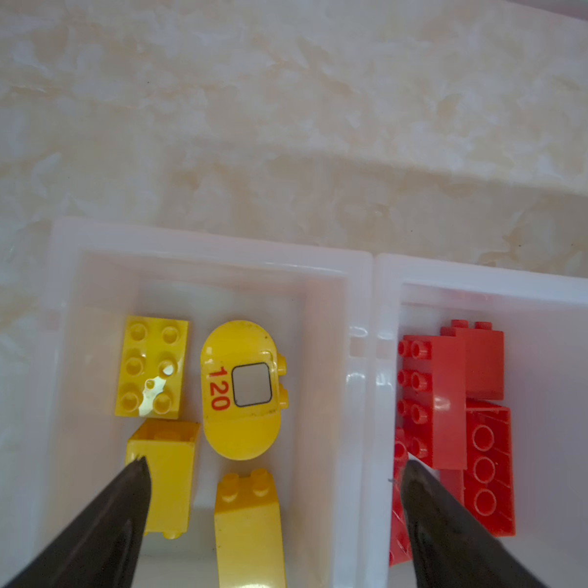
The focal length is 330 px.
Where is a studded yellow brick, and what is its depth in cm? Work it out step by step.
Location: (153, 366)
Opposite edges: (120, 365), (183, 372)
Apparent size = √((183 - 120)² + (372 - 365)²) = 63 px
Real size ≈ 3.2 cm
Distance = focal length · real size / apparent size = 330 · 3.2 / 63 = 16.8 cm
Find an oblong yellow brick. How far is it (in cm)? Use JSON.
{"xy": [248, 525], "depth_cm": 15.8}
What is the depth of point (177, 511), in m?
0.156
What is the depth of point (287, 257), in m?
0.126
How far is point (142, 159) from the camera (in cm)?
20.2
